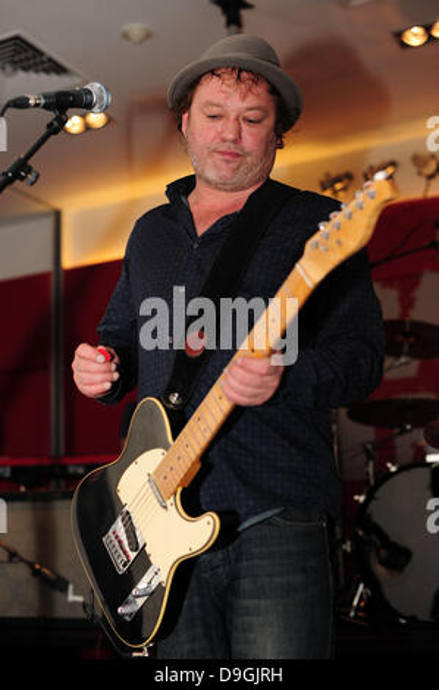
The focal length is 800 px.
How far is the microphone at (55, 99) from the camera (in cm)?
197.6
